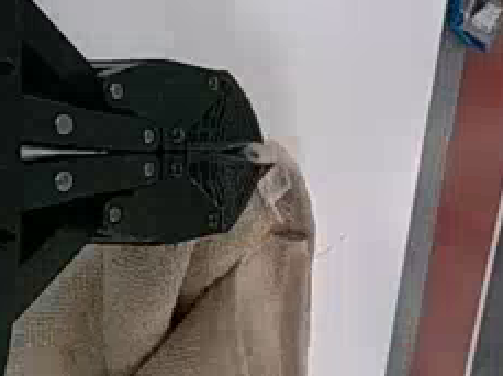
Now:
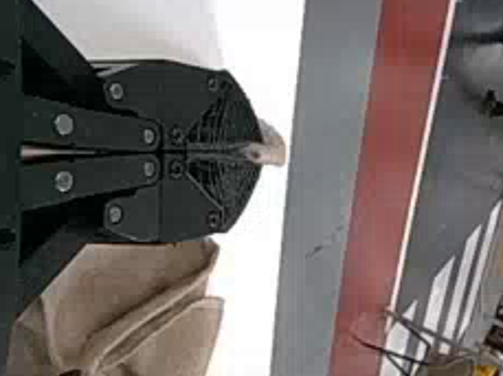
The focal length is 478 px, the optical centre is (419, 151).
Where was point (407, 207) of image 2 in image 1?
[476, 302]
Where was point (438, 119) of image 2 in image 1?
out of view
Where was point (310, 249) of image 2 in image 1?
hidden
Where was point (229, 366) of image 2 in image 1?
out of view
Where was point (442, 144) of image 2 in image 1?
out of view
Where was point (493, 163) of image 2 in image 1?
out of view
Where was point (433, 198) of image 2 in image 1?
out of view
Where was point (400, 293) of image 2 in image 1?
out of view
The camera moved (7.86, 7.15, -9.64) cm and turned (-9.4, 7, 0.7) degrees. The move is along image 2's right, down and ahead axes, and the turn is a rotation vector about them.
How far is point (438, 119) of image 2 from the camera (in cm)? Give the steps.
In image 1: out of view, so can't triangulate
Depth by eye ≈ 345.1 cm
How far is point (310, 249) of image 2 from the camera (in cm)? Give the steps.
In image 1: hidden, so can't triangulate
Depth by eye ≈ 235.2 cm
